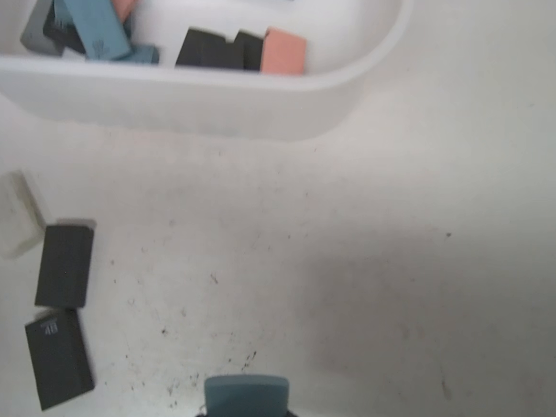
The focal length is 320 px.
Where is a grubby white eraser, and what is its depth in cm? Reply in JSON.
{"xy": [10, 212], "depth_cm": 19.1}
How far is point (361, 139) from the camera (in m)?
0.20
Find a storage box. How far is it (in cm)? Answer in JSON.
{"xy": [159, 100], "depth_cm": 16.2}
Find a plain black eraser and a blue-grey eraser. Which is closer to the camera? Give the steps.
Plain black eraser: at (65, 266), depth ≈ 18.2 cm
Blue-grey eraser: at (246, 399), depth ≈ 8.6 cm
Comparison: 8.6 < 18.2
Closer to the camera: blue-grey eraser
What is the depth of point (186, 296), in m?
0.18
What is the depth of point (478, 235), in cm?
17.8
